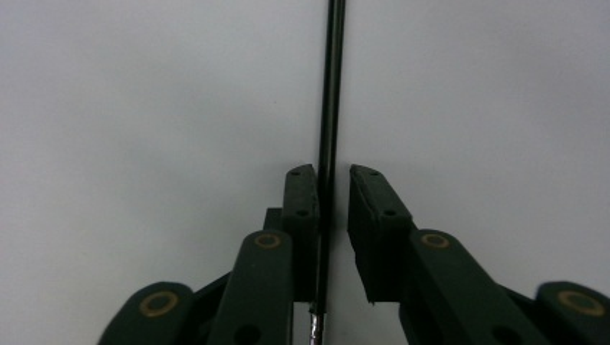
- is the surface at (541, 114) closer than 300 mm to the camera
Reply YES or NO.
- YES.
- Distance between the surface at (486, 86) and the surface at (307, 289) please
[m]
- Approximately 0.091 m.
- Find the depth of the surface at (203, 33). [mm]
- Its depth is about 105 mm.
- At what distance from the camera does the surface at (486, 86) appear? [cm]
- Looks like 10.7 cm.
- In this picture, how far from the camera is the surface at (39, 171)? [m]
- Roughly 0.108 m from the viewpoint.
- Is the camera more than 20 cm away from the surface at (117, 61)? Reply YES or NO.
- NO.
